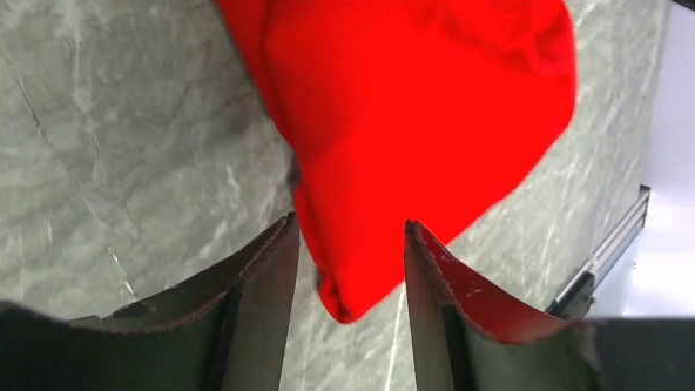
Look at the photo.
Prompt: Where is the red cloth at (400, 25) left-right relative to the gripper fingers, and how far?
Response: right by 1.8 centimetres

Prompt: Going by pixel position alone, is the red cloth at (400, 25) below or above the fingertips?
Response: above

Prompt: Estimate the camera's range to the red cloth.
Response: around 18.8 centimetres

